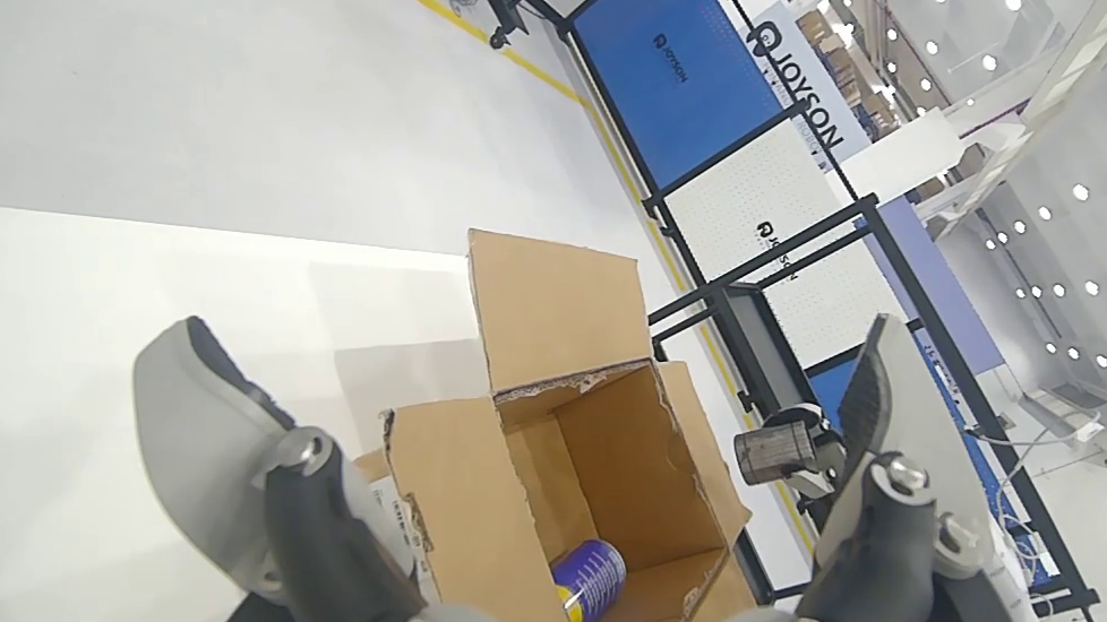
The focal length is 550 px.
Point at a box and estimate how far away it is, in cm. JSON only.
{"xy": [589, 437], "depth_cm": 67.4}
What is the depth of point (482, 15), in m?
2.88
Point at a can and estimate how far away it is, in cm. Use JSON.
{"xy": [589, 577], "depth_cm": 51.5}
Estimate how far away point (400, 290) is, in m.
0.58
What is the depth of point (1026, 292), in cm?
541.4
